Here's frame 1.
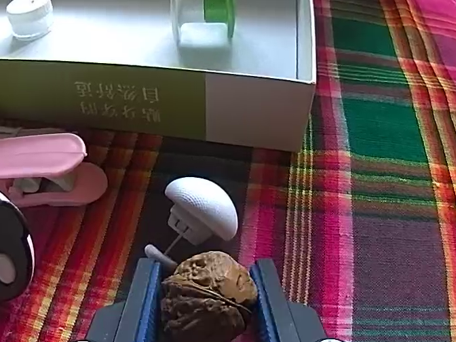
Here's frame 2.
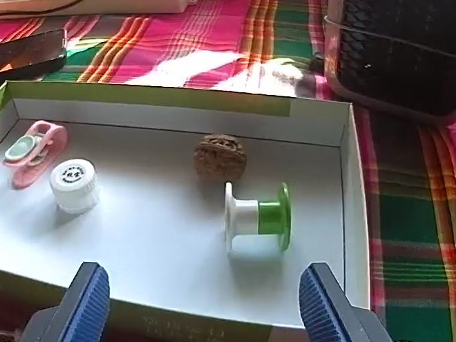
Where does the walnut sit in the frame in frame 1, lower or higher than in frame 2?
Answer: lower
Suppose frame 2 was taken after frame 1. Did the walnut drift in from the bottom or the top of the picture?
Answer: the bottom
